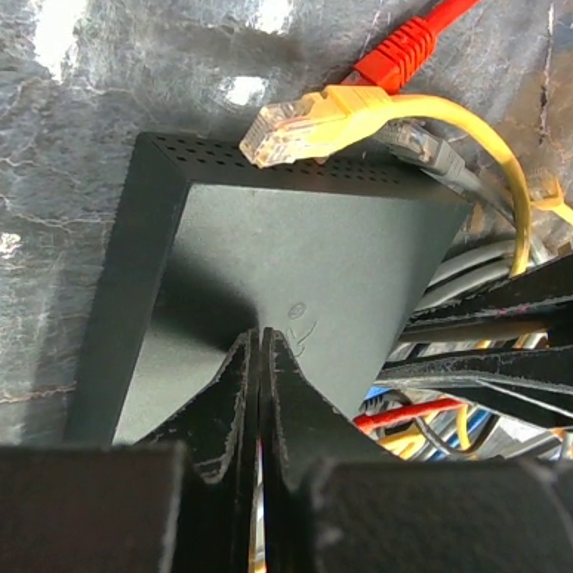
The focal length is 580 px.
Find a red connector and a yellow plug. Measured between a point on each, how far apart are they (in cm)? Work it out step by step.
Red connector: at (394, 61), depth ≈ 14.7 cm
Yellow plug: at (314, 126), depth ≈ 12.5 cm
Difference across the image ≈ 3.1 cm
Depth difference = 14.7 − 12.5 = 2.2 cm
Straight-line distance = √(difference across the image² + depth difference²) = √(3.1² + 2.2²) = 3.8 cm
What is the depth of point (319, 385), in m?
0.185
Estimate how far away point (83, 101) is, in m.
0.116
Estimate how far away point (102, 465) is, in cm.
3.3
